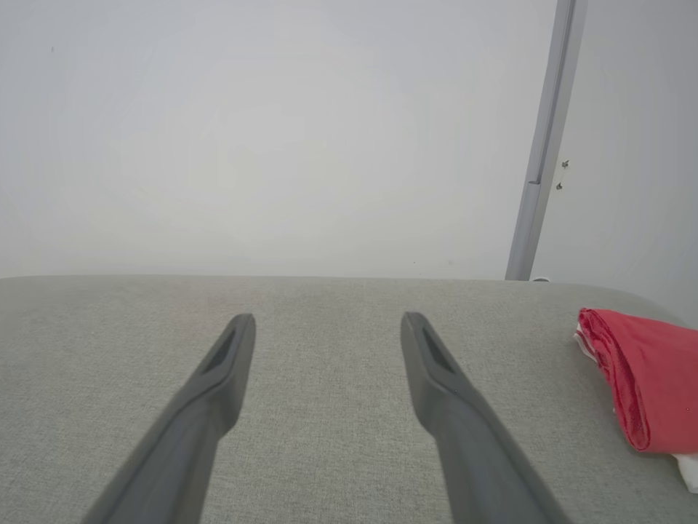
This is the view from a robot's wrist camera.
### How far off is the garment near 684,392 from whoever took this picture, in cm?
25.7 centimeters from the camera.

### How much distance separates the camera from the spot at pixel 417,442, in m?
0.255 meters from the camera.

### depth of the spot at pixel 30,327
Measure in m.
I'd estimate 0.389 meters.

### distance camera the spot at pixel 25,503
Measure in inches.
Maybe 8.4 inches.

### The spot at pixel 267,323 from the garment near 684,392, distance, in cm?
About 34.3 centimeters, straight-line.

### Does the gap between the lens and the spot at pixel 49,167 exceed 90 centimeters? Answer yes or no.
no

